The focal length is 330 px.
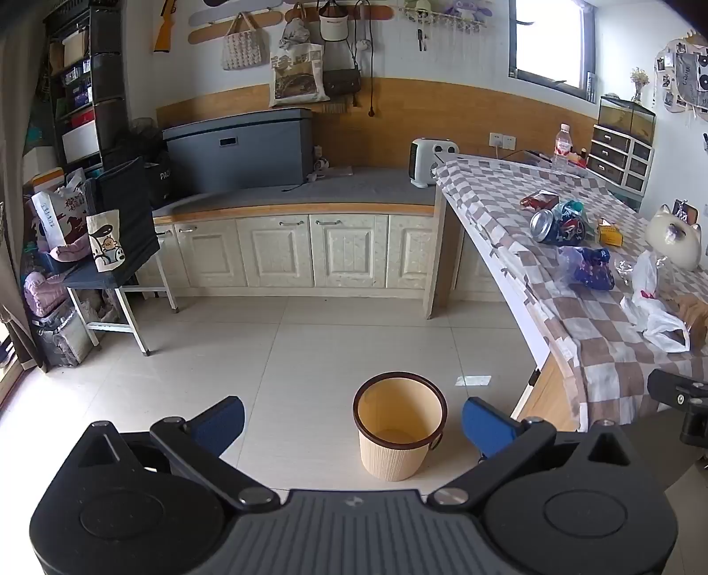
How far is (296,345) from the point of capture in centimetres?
137.0

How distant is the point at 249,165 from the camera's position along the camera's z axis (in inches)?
54.80

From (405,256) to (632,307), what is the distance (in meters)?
1.21

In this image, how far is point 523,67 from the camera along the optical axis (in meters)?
1.29

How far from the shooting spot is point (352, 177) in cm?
153.9

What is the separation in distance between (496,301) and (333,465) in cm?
115.9

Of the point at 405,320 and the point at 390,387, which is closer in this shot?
the point at 390,387

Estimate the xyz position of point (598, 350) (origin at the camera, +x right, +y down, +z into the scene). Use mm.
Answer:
(257, 28, 277)

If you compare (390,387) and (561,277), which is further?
(390,387)

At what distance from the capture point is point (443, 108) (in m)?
1.48

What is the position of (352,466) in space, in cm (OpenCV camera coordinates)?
(-0.2, 43.4, 93.8)

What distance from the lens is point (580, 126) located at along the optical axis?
55.16 inches

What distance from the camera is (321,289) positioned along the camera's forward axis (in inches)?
63.00

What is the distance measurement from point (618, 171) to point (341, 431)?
1.74m

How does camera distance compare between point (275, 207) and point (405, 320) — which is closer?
point (275, 207)

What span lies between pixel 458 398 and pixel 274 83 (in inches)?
68.29

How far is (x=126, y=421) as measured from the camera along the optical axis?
1.02 meters

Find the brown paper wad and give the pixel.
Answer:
(697,316)
